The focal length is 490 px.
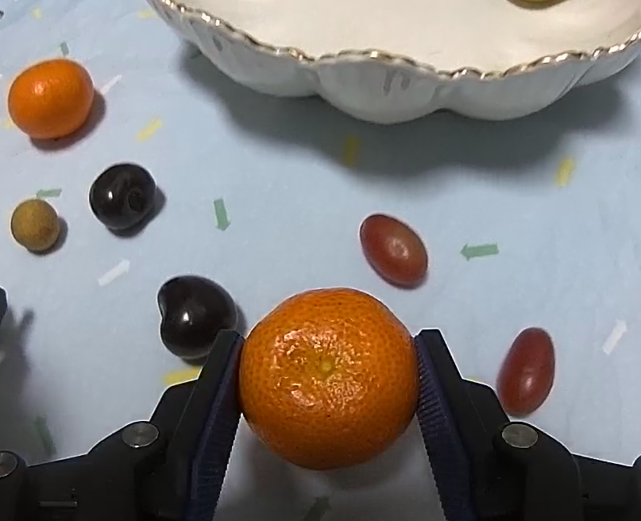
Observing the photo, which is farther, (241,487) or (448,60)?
(448,60)

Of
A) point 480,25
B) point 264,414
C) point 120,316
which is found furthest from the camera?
point 480,25

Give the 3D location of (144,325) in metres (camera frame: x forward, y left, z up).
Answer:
(0.173, 0.065, -0.025)

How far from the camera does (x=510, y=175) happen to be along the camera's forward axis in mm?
196

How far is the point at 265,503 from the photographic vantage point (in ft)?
0.463

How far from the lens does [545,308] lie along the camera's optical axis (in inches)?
6.54

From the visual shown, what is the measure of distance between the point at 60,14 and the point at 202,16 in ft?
0.708

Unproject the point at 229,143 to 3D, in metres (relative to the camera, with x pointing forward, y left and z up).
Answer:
(0.214, 0.041, 0.052)

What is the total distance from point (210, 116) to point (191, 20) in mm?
71

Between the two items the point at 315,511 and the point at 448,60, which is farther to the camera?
the point at 448,60

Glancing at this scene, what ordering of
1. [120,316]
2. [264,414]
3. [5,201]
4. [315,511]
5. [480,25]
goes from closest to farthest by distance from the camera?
[264,414], [315,511], [120,316], [5,201], [480,25]

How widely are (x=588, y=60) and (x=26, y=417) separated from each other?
238mm

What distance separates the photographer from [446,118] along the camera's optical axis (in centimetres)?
21.3

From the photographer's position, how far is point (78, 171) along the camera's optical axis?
0.212m

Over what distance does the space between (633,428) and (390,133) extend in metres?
0.158

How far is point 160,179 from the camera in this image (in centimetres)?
20.6

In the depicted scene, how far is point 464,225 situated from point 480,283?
0.084 ft

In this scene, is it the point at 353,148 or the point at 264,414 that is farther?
the point at 353,148

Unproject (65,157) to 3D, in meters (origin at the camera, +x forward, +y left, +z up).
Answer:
(0.217, 0.127, 0.049)

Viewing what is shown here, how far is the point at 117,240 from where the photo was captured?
19.2cm

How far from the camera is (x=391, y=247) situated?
0.556ft

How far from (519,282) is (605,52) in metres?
0.094

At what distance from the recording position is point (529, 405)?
0.466 ft
